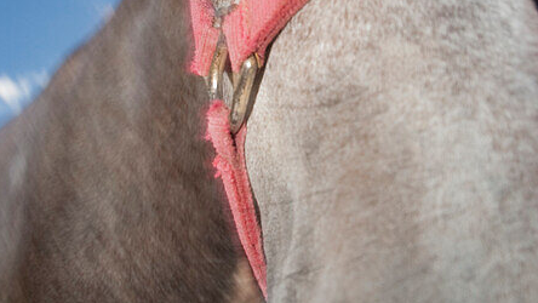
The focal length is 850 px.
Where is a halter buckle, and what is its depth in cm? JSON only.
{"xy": [236, 81], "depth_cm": 48.5}
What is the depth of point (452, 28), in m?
0.387
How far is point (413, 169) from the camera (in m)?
0.364
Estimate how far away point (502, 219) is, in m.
0.340
